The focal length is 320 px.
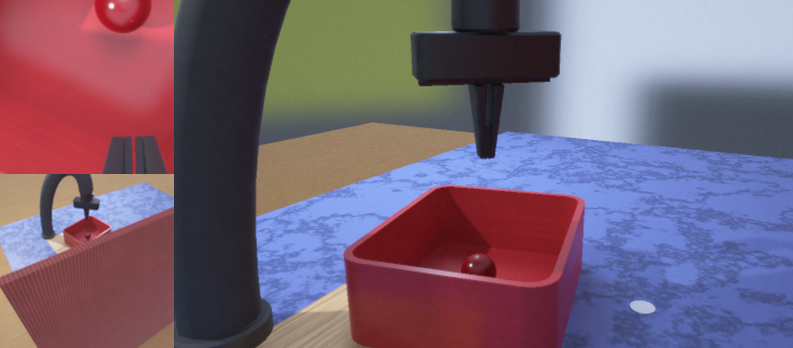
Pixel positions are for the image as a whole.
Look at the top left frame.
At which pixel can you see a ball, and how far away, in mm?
(122, 4), 201 mm

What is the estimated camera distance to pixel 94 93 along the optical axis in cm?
27.7

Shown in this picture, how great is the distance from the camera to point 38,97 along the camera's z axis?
0.28m

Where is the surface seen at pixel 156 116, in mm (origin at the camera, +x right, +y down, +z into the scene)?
(61, 26, 281)

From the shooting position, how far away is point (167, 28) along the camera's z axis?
245 millimetres

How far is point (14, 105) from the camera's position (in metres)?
0.28

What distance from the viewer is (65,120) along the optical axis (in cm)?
29.3

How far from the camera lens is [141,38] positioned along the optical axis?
0.823ft

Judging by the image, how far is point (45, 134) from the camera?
267 mm

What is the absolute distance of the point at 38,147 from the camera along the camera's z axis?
25.1 centimetres

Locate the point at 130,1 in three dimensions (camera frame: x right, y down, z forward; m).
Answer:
(0.027, -0.055, 0.201)

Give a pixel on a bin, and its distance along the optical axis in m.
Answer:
(86, 84), 0.274 m

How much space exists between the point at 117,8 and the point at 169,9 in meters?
0.06
